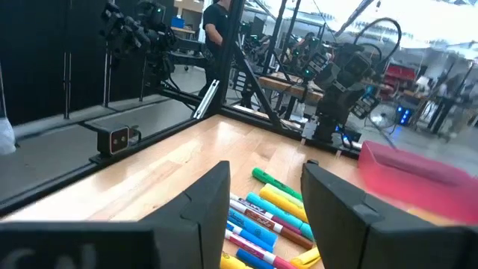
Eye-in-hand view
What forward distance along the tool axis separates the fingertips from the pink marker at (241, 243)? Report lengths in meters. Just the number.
0.149
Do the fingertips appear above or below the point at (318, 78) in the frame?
below
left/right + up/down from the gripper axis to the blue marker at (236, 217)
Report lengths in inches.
0.7 to the left and 7.2 down
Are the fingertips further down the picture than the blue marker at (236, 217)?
no
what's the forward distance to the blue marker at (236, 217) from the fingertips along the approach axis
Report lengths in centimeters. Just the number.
19.4
